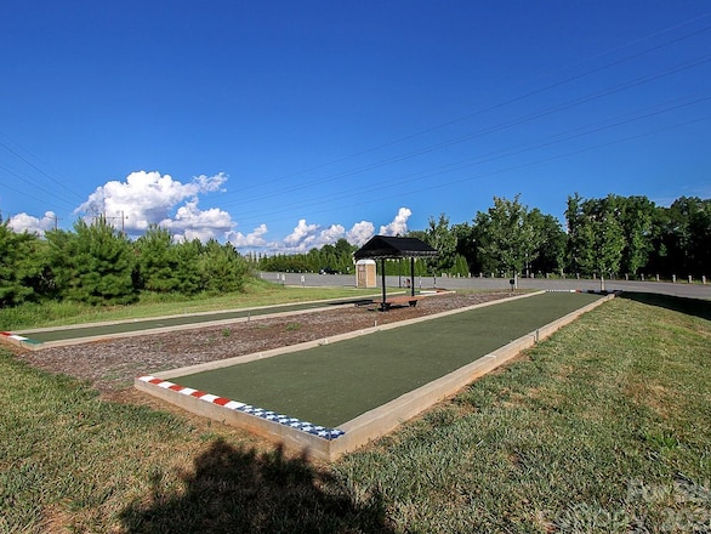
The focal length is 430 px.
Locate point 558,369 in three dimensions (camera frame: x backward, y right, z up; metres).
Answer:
(-5.63, 2.68, -1.36)

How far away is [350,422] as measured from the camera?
358 centimetres

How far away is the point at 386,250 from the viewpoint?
12.3 m

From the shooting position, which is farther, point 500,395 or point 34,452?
point 500,395

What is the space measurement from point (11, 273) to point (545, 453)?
15.3 m

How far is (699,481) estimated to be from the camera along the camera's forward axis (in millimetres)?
2793

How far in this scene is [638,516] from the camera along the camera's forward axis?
243 cm

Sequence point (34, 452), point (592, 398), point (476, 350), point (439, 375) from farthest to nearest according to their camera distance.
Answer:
point (476, 350) > point (439, 375) > point (592, 398) > point (34, 452)

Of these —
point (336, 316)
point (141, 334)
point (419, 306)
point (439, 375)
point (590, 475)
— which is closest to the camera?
point (590, 475)

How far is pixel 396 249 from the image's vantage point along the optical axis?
12.2 meters

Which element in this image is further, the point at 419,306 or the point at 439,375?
the point at 419,306

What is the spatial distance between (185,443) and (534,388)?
366 centimetres

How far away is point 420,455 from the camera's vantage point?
3200mm

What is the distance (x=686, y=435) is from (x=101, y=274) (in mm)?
17754

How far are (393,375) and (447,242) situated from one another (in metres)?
35.9

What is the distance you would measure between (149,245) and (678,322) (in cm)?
1935

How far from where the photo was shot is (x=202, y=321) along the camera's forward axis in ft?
38.4

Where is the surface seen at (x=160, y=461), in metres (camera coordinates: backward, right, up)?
(-3.28, -1.46, -1.47)

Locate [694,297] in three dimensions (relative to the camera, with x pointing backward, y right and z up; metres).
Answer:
(-19.45, 15.62, -1.43)

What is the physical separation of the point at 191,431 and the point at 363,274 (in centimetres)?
2913

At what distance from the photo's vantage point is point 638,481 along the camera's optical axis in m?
2.79

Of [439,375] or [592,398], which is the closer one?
[592,398]

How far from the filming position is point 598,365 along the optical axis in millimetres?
5808
